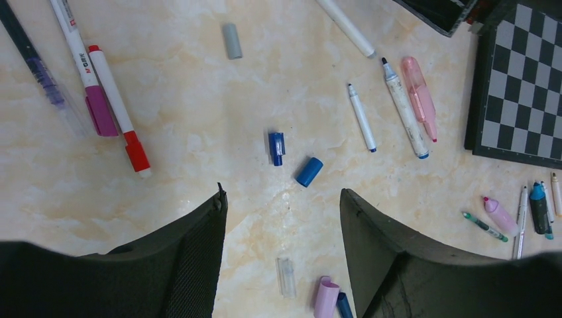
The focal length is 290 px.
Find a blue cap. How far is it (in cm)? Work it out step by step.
Pixel: (315, 165)
Endpoints: (301, 183), (318, 159)
Size in pixels = √((318 - 301)² + (183 - 159)²) = 29 px
Actual size ≈ 3.2 cm
Distance from the camera = focal length · actual size / size in pixels = 290 · 3.2 / 29 = 32.0 cm
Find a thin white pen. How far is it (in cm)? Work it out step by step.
Pixel: (358, 106)
Endpoints: (350, 83), (373, 152)
Size in pixels = √((373 - 350)² + (152 - 83)²) = 73 px
Actual size ≈ 8.5 cm
Distance from the camera = focal length · actual size / size in pixels = 290 · 8.5 / 73 = 33.8 cm
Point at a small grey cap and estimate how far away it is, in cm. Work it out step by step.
Pixel: (228, 28)
Endpoints: (227, 23), (236, 58)
Size in pixels = √((236 - 227)² + (58 - 23)²) = 36 px
Actual size ≈ 3.3 cm
Distance from the camera = focal length · actual size / size in pixels = 290 · 3.3 / 36 = 26.6 cm
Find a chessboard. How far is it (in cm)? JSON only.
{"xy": [513, 127], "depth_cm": 42.4}
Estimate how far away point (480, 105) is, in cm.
39.2
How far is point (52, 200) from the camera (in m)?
0.225
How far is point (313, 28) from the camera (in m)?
0.305
